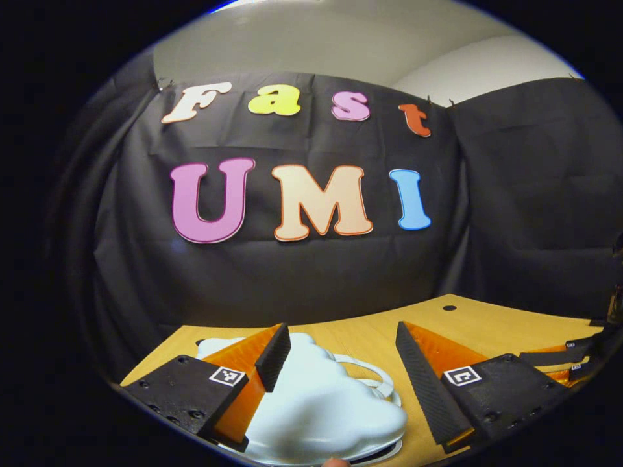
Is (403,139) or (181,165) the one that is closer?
(181,165)

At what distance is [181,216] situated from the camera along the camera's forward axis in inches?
24.31

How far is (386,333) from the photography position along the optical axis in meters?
0.512

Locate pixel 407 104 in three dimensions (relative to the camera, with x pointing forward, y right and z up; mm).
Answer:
(788, 453, 762)

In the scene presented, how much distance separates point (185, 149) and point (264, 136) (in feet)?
1.032

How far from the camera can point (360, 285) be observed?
700mm

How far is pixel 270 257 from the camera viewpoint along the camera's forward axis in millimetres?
661

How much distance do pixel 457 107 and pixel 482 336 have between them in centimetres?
133.0

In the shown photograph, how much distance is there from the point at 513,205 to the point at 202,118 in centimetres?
136.5

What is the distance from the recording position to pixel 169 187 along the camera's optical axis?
613 mm

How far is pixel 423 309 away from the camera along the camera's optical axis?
64.4 cm

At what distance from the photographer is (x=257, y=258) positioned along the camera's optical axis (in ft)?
2.149

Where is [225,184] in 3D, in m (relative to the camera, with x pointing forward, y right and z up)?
(0.647, -0.296, 0.186)

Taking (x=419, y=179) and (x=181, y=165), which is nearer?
(x=181, y=165)

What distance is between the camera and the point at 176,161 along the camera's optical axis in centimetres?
61.9

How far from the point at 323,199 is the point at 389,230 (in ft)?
0.917

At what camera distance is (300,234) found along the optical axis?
681 millimetres

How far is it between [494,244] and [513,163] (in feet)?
1.559

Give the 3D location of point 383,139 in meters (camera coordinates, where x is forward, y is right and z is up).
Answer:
(0.760, 0.288, 0.456)

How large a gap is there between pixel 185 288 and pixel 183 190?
38.4 cm
